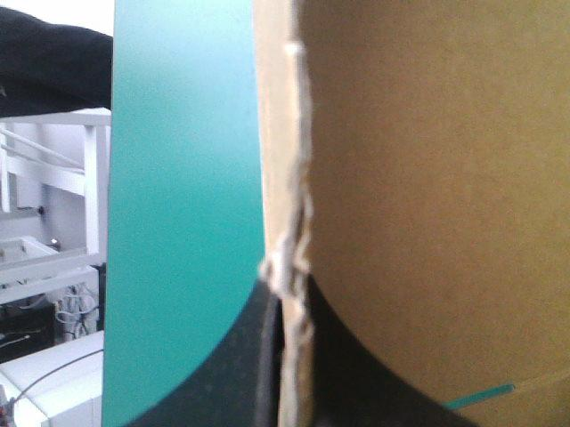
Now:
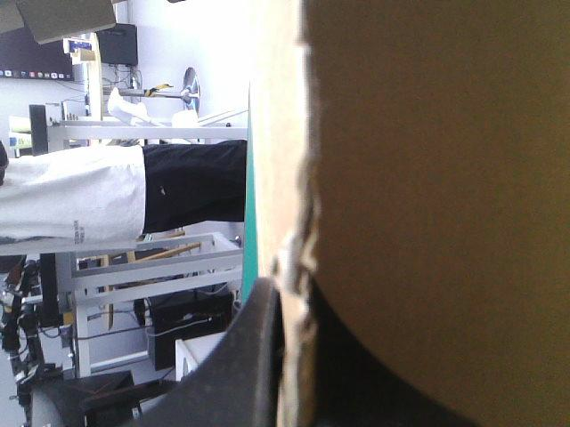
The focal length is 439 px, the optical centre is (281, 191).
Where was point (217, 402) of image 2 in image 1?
on the gripper
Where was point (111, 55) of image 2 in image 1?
out of view
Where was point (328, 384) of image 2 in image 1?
on the gripper
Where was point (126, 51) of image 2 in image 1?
out of view
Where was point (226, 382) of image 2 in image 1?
on the gripper
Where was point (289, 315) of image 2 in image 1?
moved
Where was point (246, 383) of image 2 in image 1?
on the gripper
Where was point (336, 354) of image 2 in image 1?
on the gripper
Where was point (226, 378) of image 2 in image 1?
on the gripper
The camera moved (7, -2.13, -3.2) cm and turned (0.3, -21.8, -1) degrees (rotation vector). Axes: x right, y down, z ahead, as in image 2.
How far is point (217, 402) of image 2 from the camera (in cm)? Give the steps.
Match in image 1: it moves with the camera, so can't triangulate
Estimated depth ≈ 6.4 cm
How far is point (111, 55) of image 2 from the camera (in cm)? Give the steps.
Match in image 1: out of view, so can't triangulate
Estimated depth ≈ 444.7 cm
